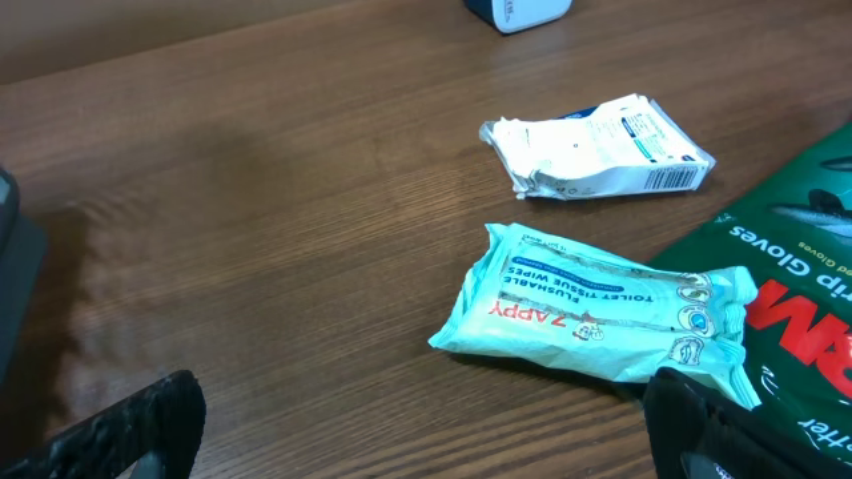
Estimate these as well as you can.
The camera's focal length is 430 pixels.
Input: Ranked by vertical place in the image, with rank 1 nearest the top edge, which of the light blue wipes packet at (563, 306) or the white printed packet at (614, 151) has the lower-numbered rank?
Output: The white printed packet.
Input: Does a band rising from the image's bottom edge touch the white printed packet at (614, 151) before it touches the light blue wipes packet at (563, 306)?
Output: No.
